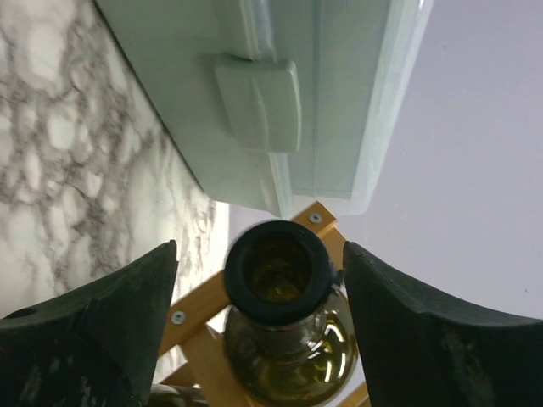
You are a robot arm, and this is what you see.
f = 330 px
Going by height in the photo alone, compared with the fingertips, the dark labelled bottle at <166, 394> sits lower.
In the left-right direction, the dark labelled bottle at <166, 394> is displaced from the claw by 57 mm to the left.
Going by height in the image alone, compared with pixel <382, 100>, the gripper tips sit lower.
